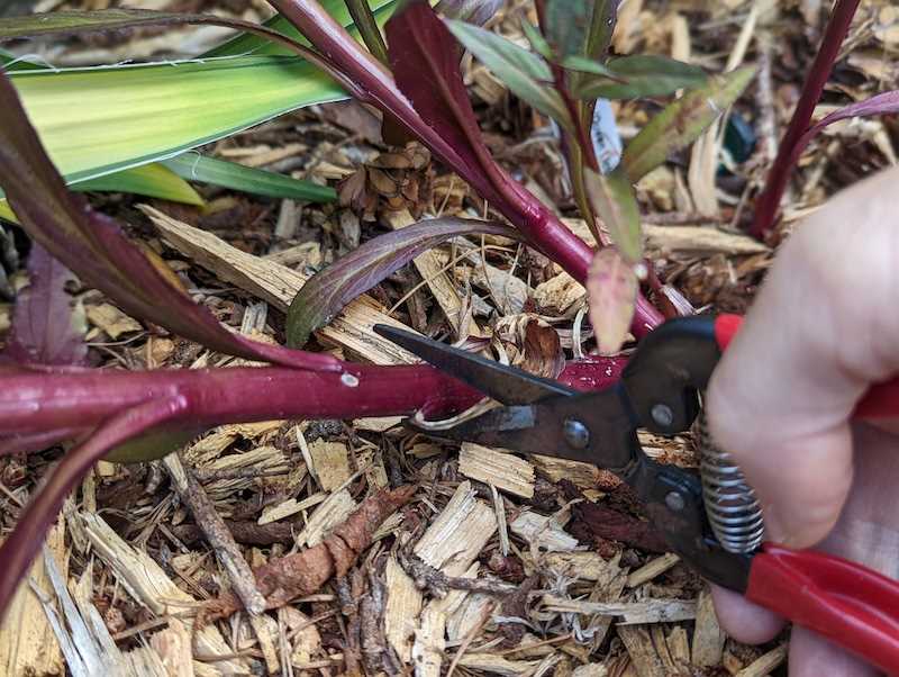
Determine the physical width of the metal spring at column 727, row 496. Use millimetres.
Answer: 11 mm
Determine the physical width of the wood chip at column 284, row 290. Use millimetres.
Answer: 11 mm
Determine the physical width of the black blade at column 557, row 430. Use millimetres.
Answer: 14 mm
